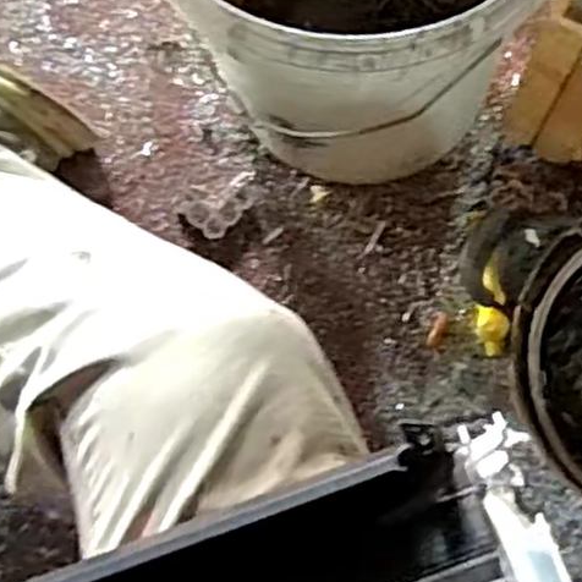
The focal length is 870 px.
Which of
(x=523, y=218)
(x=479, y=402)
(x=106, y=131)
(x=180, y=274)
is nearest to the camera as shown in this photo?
(x=180, y=274)

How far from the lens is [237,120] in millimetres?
837

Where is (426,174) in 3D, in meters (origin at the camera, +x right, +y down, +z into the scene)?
(0.129, -0.112, 0.816)

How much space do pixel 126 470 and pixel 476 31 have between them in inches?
12.42

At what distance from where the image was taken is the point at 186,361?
0.41 meters

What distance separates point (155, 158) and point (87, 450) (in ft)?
1.49

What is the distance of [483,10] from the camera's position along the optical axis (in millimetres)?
501

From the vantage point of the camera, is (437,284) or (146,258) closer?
(146,258)

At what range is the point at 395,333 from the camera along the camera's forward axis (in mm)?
781

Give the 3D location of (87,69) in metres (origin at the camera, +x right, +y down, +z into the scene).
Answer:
(-0.197, -0.219, 0.864)

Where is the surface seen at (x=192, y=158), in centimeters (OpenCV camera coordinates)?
(-9.2, -12.8, 83.6)

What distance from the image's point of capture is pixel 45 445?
0.47 m

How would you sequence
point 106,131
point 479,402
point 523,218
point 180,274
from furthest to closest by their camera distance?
point 106,131 → point 479,402 → point 523,218 → point 180,274

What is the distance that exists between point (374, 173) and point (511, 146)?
0.465 ft

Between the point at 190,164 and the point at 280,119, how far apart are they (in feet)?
0.56

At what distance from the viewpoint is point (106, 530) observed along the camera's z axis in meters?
0.41

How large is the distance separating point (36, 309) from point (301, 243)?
1.128 feet

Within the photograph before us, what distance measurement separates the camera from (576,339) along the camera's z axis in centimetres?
71.4

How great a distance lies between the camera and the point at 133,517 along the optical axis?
401 mm

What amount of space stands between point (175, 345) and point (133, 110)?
0.48 meters

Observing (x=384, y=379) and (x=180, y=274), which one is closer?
(x=180, y=274)

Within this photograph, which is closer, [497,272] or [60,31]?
[497,272]

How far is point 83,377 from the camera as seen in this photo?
0.44m
